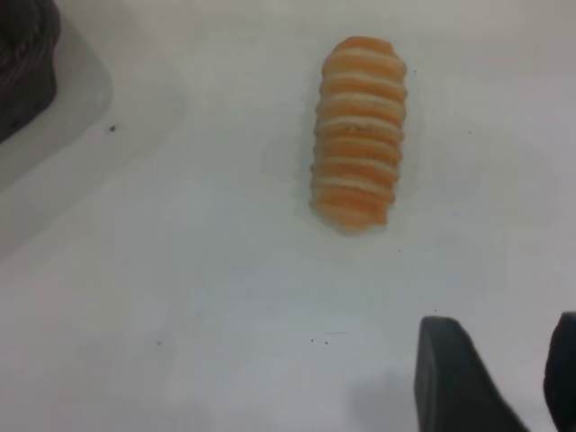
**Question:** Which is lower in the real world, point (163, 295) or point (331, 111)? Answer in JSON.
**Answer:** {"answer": "point (163, 295)"}

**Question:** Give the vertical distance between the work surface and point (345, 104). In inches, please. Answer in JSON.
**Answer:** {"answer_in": 1.7}

